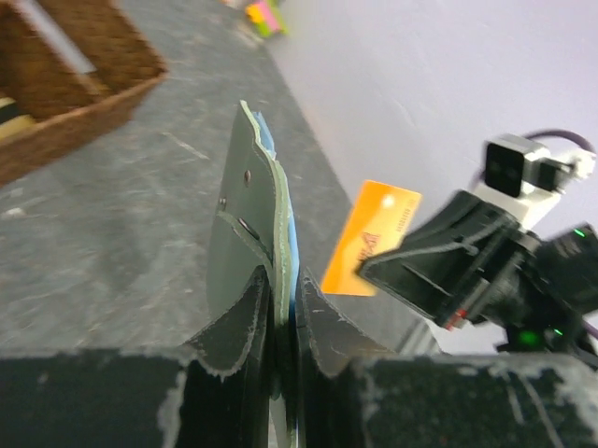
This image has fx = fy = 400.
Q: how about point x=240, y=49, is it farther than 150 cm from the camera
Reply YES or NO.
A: NO.
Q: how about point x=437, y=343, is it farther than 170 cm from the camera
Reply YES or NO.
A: NO.
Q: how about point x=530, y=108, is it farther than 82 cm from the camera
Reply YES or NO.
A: NO.
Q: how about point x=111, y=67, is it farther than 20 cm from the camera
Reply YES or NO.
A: YES.
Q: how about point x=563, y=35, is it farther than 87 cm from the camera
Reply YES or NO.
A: NO.
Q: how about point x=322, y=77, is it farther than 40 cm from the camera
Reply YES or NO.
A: YES.
